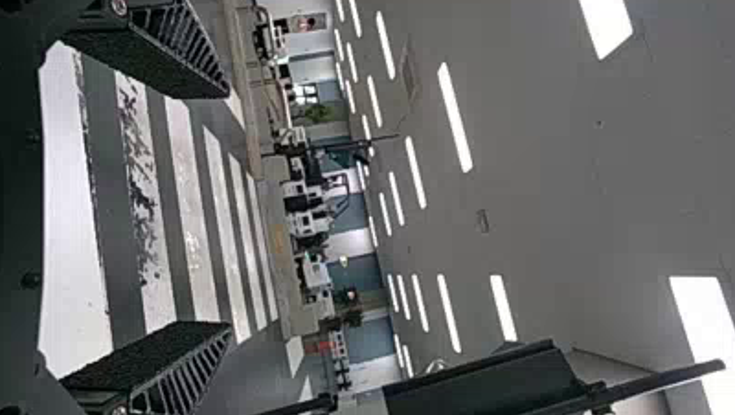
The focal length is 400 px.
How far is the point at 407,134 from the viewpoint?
7001 millimetres

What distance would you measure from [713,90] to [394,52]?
5687 mm

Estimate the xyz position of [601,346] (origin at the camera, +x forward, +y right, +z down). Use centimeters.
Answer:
(260.9, 156.7, 92.9)

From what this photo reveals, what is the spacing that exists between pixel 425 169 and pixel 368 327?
8.951 meters

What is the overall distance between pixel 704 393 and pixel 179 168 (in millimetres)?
3604

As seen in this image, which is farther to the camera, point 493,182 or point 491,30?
point 493,182

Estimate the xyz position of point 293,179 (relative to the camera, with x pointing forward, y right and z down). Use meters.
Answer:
(9.340, -1.722, -0.662)

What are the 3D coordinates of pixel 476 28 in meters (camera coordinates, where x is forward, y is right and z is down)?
(3.563, 0.988, -1.618)

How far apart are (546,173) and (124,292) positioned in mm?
2778

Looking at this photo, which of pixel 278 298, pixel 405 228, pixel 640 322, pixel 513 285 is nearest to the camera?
pixel 640 322

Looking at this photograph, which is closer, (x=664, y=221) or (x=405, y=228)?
(x=664, y=221)

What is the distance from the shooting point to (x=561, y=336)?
3.104m

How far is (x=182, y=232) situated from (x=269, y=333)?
2770mm

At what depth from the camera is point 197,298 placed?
119.56 inches

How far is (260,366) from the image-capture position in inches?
176.40

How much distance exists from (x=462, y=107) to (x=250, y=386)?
11.880ft

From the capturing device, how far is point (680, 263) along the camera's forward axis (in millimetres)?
1865

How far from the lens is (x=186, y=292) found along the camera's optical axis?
2845 millimetres

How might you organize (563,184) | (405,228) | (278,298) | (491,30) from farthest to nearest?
(405,228) > (278,298) > (491,30) > (563,184)

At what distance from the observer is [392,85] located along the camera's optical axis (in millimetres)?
7302

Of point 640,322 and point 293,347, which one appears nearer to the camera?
point 640,322

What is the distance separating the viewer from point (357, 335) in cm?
1378.2

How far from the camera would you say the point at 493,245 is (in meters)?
4.150
